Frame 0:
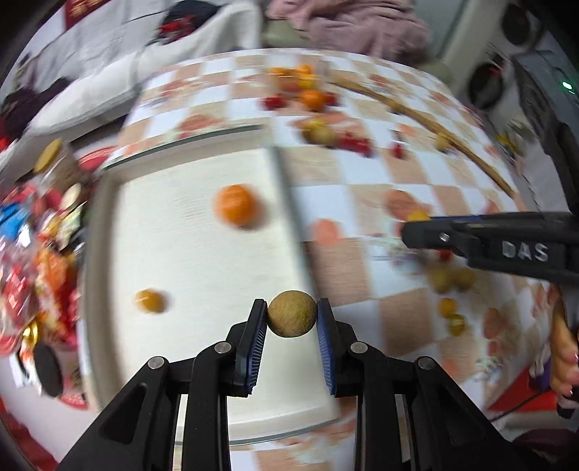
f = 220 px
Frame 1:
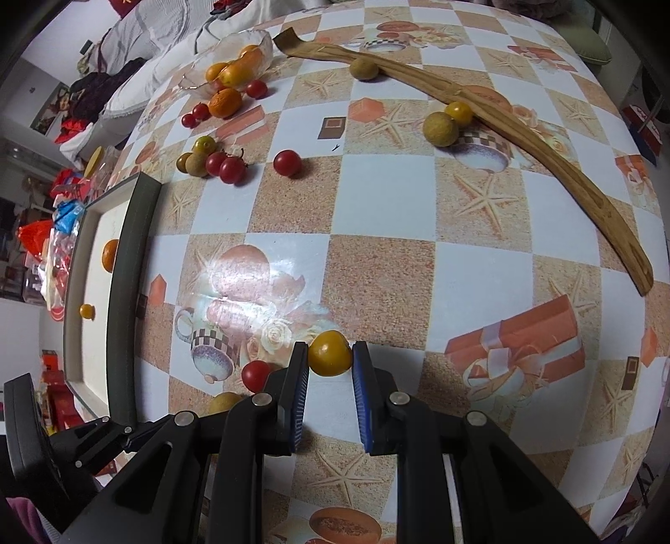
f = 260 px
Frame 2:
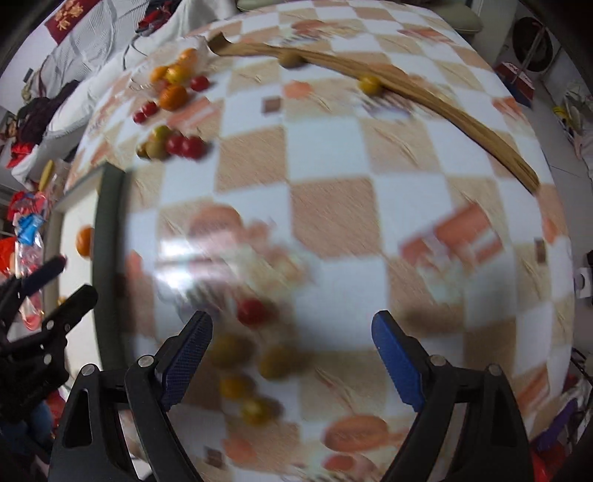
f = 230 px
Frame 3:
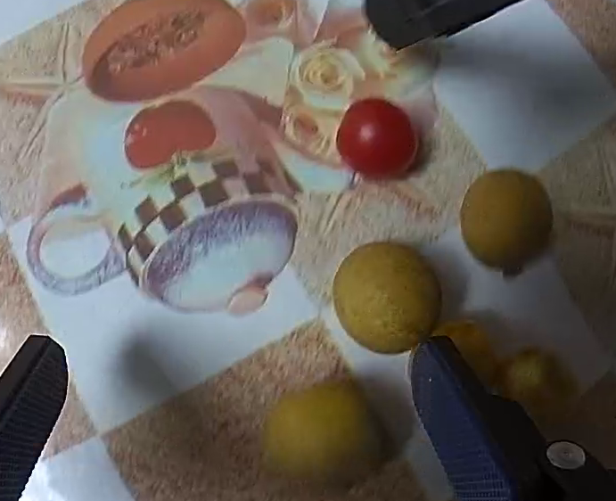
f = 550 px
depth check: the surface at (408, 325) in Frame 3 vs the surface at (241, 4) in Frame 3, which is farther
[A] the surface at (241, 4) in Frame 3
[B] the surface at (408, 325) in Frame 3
A
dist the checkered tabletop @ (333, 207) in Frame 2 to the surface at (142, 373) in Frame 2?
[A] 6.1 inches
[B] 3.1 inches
A
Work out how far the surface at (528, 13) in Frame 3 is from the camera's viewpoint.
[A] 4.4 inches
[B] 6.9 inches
B
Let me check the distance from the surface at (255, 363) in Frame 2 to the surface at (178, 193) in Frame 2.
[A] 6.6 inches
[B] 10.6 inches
A
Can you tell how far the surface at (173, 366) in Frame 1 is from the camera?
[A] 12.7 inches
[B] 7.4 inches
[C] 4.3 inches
B
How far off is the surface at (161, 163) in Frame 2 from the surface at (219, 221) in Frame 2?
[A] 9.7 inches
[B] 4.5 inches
B
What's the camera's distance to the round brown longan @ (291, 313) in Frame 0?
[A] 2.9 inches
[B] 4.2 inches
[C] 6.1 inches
B
